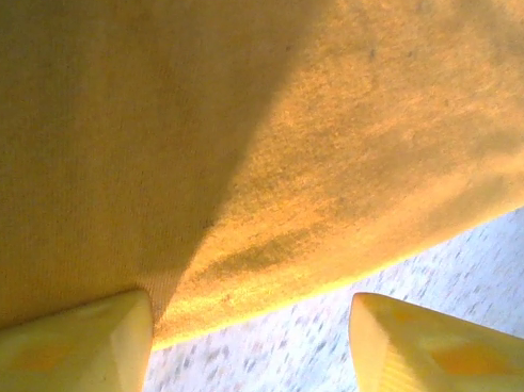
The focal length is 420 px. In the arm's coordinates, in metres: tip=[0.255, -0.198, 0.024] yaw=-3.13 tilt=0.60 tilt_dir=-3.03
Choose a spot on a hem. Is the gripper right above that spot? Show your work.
Hem: pixel (253, 268)
Spot straight below the gripper: (230, 295)
Error right in the image ≈ 0.007 m
Error up in the image ≈ 0.005 m
Image right, in the arm's axes = (cos(yaw), sin(yaw)) = (cos(-3.13), sin(-3.13)) = (-1.000, -0.012)
Image up, in the arm's axes = (-sin(yaw), cos(yaw)) = (0.012, -1.000)
Move = error right × image right + error up × image up = 0.007 × (-1.000, -0.012) + 0.005 × (0.012, -1.000) = (-0.007, -0.005) m
Goal = tip + move = (0.255, -0.198) + (-0.007, -0.005) = (0.248, -0.203) m
Length of the move = √((-0.007)² + (-0.005)²) = 0.009 m
Lined up (within 0.02 m)? 0.009 < 0.02, so yes
